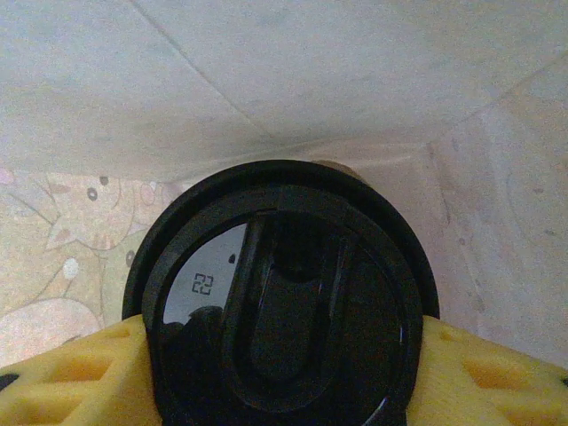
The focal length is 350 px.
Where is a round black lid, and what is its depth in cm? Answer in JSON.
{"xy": [277, 293], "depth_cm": 8.2}
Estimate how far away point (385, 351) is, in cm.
8.0
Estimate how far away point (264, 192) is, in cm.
8.3
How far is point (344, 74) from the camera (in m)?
0.087
